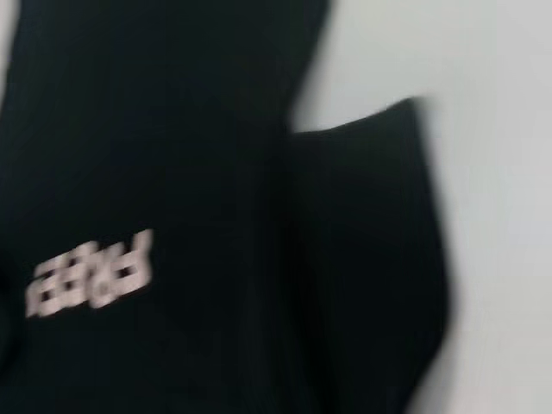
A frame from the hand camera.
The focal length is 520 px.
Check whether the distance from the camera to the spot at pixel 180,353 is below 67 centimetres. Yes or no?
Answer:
Yes.
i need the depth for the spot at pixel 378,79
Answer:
About 30.5 centimetres.
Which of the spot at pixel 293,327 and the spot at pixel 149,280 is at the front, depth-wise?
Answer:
The spot at pixel 293,327.
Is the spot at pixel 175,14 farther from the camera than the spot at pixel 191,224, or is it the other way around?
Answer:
The spot at pixel 175,14.
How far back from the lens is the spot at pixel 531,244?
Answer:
About 23.0 centimetres.
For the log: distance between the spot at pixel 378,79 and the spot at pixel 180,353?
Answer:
About 21.7 centimetres.
